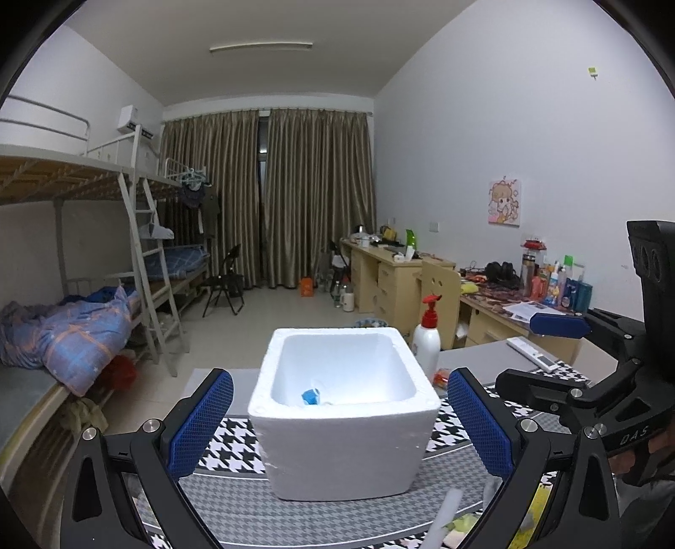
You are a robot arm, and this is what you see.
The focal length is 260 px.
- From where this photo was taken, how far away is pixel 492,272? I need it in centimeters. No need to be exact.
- Approximately 131 centimeters.
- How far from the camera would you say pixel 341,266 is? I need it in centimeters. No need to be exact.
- Somewhere near 325 centimeters.
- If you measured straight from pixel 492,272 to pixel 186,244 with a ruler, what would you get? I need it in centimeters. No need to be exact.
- About 379 centimeters.
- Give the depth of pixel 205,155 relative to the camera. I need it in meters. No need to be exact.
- It's 3.02 meters away.
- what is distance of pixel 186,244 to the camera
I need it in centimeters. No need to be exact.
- 332 centimeters or so.
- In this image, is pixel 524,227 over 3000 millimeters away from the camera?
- No.
